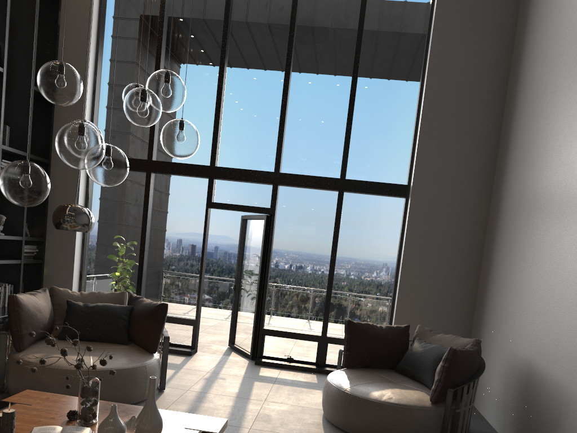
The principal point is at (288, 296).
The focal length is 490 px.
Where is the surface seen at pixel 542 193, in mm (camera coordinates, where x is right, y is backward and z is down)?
(2279, -4428, -931)

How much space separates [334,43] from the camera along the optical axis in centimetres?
628

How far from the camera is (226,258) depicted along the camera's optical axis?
961 inches

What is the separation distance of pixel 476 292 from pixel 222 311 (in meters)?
6.38

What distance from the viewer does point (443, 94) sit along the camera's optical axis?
5943 millimetres

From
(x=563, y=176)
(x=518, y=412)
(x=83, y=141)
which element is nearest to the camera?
(x=83, y=141)

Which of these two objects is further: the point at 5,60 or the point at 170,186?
the point at 170,186

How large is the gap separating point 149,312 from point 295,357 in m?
2.40

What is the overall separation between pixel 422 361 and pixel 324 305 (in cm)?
200

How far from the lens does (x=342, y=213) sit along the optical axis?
645 centimetres

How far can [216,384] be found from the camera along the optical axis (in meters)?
5.36

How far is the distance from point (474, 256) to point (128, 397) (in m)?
4.30

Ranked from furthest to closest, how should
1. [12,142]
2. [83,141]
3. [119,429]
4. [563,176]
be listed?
[12,142], [563,176], [119,429], [83,141]

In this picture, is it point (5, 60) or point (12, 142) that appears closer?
point (5, 60)

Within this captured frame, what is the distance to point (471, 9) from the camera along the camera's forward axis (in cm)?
583

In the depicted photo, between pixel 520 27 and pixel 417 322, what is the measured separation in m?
3.59

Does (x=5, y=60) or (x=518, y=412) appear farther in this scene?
(x=5, y=60)

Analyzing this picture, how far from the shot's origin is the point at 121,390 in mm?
4267

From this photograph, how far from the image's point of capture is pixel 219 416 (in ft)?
14.4

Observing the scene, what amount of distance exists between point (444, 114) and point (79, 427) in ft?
17.4

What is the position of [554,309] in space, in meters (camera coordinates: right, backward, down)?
(2.10, -3.90, 0.10)

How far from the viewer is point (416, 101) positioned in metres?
6.24

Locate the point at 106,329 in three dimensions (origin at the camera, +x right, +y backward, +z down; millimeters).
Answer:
(-1809, -4909, 325)
